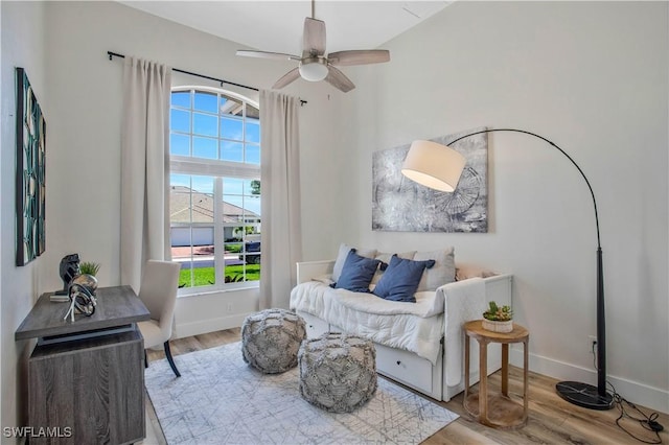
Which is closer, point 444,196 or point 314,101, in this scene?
point 444,196

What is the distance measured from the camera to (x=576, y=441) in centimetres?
195

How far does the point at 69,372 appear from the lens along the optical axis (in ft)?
5.62

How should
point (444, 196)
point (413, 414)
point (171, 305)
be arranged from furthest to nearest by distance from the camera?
point (444, 196) > point (171, 305) > point (413, 414)

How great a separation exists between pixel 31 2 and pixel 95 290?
203cm

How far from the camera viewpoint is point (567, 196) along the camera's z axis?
273cm

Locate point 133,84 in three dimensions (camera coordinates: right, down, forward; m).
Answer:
(-2.04, -1.40, 3.47)

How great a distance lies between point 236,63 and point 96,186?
2.15 m

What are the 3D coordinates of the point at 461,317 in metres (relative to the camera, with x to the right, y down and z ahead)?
(0.90, 0.67, 2.43)

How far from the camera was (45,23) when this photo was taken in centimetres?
304

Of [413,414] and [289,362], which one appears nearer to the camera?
[413,414]

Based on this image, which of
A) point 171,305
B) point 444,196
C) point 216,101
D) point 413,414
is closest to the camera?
point 413,414

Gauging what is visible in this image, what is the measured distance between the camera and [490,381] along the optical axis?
2.74 m

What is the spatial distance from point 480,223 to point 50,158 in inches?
158

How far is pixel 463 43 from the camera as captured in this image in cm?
345

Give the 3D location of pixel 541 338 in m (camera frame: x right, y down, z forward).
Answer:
(1.75, 0.98, 2.88)

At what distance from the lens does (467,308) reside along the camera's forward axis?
248 cm

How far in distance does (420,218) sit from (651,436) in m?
2.38

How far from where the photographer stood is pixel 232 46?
13.8 feet

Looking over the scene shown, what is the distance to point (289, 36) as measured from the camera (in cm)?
413

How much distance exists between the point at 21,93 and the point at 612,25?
12.4ft

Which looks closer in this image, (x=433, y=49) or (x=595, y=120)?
(x=595, y=120)

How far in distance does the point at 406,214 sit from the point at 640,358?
90.2 inches
